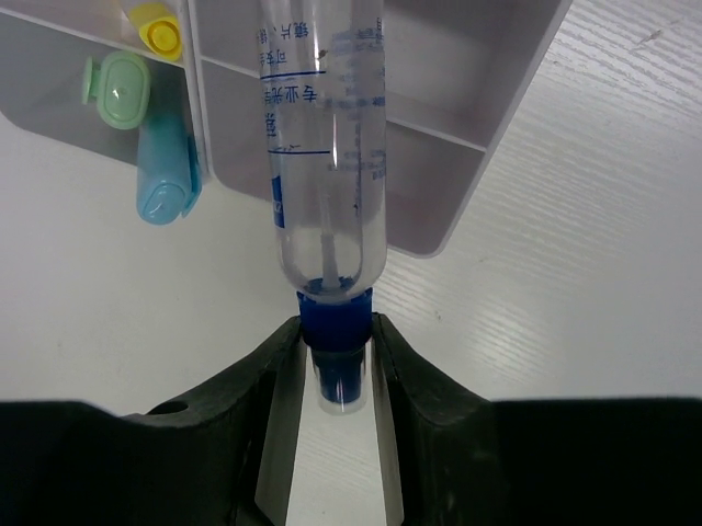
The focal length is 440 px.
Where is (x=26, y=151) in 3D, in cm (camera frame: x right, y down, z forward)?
(-20.4, -7.1, 26.7)

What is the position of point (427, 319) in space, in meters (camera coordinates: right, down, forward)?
(0.043, 0.031, 0.252)

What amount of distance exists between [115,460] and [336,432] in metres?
0.284

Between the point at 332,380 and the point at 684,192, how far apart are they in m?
0.183

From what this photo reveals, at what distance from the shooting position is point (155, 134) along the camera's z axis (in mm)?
152

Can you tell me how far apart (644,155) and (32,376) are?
45.4 centimetres

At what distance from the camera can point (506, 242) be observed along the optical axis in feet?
0.733

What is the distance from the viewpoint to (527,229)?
21.9 cm

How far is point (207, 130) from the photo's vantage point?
147mm

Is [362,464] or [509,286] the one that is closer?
[509,286]

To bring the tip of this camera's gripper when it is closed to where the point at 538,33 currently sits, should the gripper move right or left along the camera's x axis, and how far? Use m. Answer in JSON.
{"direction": "right", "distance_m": 0.051}

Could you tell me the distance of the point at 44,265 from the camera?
303 mm

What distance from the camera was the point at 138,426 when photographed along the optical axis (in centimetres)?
4.2

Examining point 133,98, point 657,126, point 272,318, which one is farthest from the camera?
point 272,318

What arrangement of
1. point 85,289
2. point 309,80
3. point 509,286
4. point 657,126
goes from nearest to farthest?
point 309,80, point 657,126, point 509,286, point 85,289

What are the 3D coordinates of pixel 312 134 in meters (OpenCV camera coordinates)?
(-0.009, -0.029, 0.096)

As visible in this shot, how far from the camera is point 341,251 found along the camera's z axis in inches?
4.25

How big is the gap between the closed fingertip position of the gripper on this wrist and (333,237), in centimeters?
5.0

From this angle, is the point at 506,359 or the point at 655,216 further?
the point at 506,359

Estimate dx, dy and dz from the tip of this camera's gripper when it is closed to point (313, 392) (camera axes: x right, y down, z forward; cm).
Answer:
(-2.2, 6.7, 14.6)

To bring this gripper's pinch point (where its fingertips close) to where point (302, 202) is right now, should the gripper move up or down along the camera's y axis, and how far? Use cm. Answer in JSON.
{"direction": "up", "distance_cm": 3.4}

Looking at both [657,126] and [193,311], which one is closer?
[657,126]

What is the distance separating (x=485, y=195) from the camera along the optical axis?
0.216 meters

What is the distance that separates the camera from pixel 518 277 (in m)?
0.230

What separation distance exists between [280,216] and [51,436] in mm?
80

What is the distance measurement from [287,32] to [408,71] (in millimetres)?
120

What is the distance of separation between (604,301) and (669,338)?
0.039 meters
